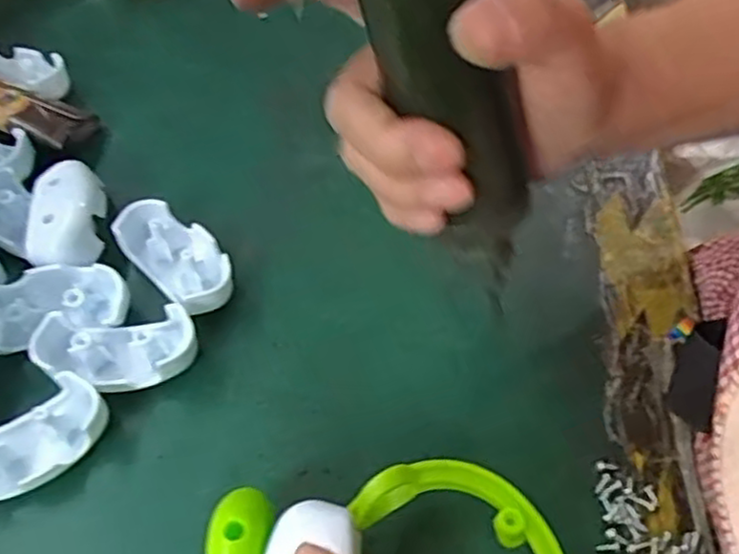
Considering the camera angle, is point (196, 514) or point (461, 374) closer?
point (196, 514)

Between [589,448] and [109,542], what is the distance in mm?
200

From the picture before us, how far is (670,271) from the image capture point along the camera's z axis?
36.0 cm

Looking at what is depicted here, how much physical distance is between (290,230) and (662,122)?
187mm

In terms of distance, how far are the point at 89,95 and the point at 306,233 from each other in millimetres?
161

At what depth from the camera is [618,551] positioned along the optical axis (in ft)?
0.934

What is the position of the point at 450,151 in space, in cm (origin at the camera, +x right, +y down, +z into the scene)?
(2.4, -3.8, 21.9)

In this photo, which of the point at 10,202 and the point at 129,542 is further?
the point at 10,202

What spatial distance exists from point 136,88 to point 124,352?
17.6 cm

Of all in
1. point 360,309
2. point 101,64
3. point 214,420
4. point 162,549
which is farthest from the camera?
point 101,64

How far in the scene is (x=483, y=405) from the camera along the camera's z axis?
321 mm

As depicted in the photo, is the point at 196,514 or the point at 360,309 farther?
the point at 360,309

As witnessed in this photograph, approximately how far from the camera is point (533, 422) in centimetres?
31.6

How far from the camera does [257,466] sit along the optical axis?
0.307 metres

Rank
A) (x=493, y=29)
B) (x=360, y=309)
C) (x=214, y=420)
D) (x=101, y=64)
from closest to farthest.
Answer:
(x=493, y=29) < (x=214, y=420) < (x=360, y=309) < (x=101, y=64)

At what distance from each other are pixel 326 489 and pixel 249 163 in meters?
0.187

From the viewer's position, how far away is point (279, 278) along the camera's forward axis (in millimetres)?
362

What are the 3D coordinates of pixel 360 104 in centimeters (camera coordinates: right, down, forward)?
(-0.3, -5.3, 22.3)

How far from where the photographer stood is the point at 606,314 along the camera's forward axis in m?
0.346

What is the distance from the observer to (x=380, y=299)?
0.354 meters

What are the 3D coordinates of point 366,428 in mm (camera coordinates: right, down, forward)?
(-1, 65, 314)

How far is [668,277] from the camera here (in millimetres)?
357

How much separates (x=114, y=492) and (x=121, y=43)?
10.91 inches
